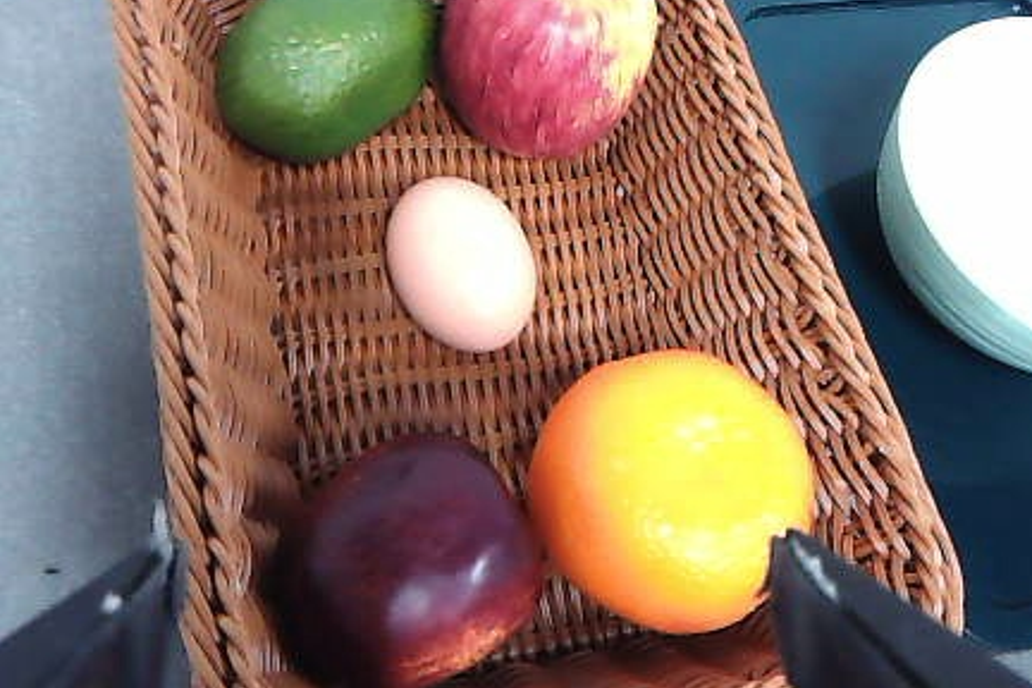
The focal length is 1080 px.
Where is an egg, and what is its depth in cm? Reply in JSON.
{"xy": [462, 263], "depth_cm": 32.5}
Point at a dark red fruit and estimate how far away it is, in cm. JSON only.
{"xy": [412, 562], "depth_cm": 26.2}
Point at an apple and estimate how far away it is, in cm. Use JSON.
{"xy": [550, 32], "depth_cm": 33.4}
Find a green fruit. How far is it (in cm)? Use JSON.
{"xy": [326, 58], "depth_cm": 33.6}
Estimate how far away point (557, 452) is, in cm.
29.5
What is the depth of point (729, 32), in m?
0.37
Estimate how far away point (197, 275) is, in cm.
29.5
